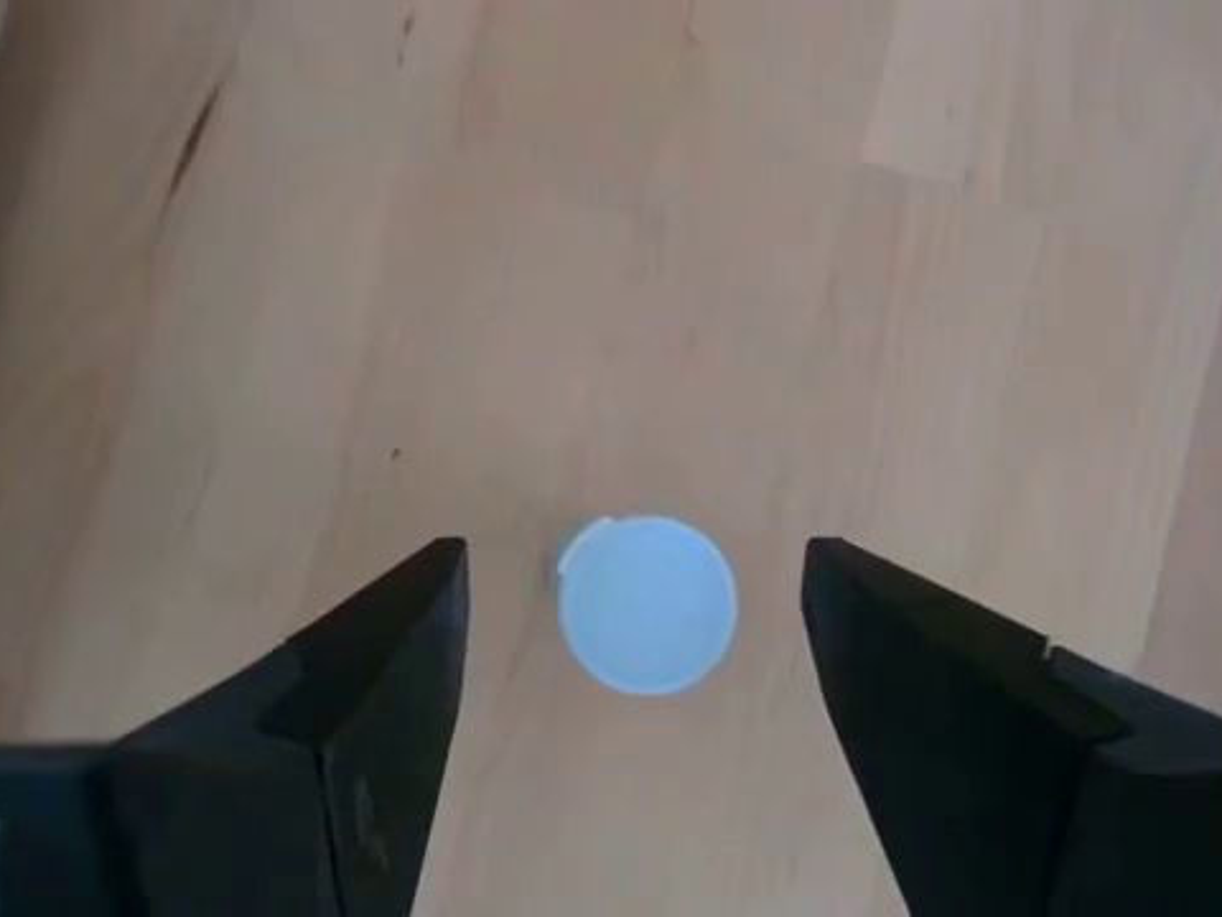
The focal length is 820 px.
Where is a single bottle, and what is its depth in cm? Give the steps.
Position in the image: (647, 604)
Endpoints: (558, 606), (739, 606)
Span in pixels = 739 - 558 = 181 px
Real span ≈ 2.6 cm
Distance from the camera = focal length * real span / span in pixels = 820 * 2.6 / 181 = 11.8 cm
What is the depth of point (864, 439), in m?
0.186
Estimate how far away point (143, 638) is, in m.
0.172
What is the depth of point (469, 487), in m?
0.179
